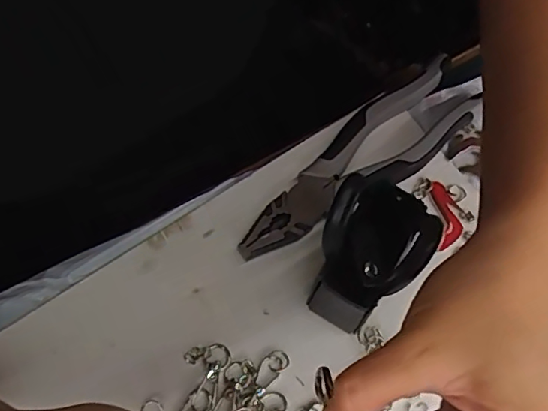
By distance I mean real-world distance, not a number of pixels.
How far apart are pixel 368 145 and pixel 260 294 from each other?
12.9cm

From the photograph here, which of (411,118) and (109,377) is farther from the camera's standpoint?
(411,118)

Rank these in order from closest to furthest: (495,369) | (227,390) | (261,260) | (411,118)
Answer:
1. (495,369)
2. (227,390)
3. (261,260)
4. (411,118)

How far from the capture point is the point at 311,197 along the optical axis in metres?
0.332

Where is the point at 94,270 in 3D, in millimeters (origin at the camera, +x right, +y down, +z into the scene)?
(-110, 40, 325)

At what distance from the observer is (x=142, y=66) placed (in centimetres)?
47.7

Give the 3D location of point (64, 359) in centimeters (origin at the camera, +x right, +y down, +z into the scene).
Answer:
(-12.0, 8.8, 30.2)

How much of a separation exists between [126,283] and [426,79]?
0.790 ft

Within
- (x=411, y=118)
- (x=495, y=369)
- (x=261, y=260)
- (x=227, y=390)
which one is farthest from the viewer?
(x=411, y=118)

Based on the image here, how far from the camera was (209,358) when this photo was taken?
31.0 cm

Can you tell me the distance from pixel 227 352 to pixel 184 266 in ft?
0.195

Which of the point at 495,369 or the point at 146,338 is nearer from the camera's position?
the point at 495,369

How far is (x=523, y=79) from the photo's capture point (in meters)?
0.252

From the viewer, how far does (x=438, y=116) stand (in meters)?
0.368

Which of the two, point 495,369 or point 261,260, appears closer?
point 495,369

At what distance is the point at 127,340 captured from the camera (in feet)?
1.025

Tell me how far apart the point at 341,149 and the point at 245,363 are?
14.7 centimetres

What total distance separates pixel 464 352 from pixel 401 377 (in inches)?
0.94

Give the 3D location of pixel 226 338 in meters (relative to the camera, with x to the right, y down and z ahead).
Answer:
(-0.028, 0.080, 0.315)

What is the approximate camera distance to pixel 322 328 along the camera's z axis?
1.040ft

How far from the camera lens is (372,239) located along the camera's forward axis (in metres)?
0.259

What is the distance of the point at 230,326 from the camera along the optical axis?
318 mm
